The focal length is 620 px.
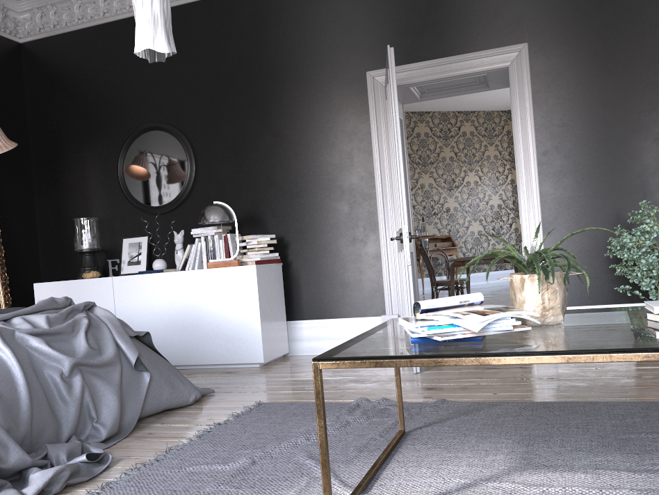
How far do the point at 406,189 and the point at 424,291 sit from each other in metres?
7.30

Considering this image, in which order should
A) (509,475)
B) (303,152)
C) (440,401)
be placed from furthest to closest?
(303,152), (440,401), (509,475)

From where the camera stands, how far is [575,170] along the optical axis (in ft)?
16.5

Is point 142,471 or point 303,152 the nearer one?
point 142,471

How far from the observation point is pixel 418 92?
19.3 ft

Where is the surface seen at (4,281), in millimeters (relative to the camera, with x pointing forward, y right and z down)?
(6165, -3232, 340)

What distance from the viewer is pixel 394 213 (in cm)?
553

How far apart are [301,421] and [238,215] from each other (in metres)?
3.06

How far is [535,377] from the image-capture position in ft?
13.0

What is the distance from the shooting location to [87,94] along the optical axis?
6.60m

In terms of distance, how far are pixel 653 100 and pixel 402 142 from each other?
2223 mm

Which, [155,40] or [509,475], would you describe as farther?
[155,40]

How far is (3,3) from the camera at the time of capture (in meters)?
6.60

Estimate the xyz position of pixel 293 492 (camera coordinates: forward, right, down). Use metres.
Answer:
(2.29, -0.13, 0.92)

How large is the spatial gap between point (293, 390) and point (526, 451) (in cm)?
199

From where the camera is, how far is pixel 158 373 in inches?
151

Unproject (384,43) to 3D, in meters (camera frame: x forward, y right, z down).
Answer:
(5.55, 0.49, -1.82)

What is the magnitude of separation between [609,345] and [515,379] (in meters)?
2.36

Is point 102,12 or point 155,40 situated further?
point 102,12

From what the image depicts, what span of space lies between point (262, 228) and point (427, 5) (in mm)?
2492

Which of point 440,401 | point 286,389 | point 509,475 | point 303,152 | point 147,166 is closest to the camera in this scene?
point 509,475

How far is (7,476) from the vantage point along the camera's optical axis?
2667 mm

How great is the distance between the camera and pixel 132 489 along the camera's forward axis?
2490mm
